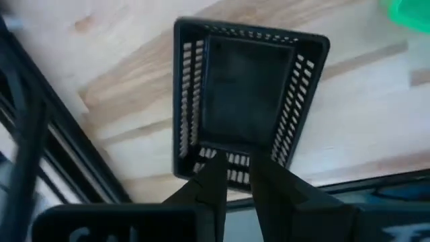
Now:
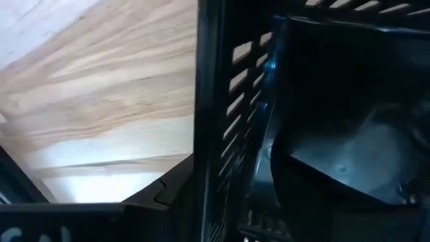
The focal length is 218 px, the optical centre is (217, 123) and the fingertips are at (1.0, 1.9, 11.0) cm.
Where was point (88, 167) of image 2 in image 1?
[136, 131]
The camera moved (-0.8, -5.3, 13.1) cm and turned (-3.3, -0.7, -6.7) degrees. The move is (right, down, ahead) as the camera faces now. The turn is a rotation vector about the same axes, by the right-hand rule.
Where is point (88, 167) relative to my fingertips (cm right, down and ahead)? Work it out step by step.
In image 1: (136, 131)
Lens distortion: small
Without the rotation = (136, 131) rotated by (3.3, 0.7, 6.7) degrees = (139, 109)
Shift in y = 109 - 167 = -58 px
Pixels from centre = 109 - 123 = -14 px
Depth = (focal length · move down - pixels from centre · move ahead) / shift = (218 · (-5.3) - (-14) · 13.1) / (-58) = (-1155.4 - (-183.4)) / (-58) = -972 / (-58) = 16.8 cm
Right of the camera = (x - centre x) · depth / focal length = (88 - 217) · 16.8 / 218 = -9.9 cm
Down from the camera = (y - centre y) · depth / focal length = (167 - 123) · 16.8 / 218 = 3.4 cm
From the fingertips = (right, down, depth) - fingertips = (-9.9, 3.4, 16.8) - (1.0, 1.9, 11.0) = (-10.9, 1.5, 5.8) cm
Between the fingers? no
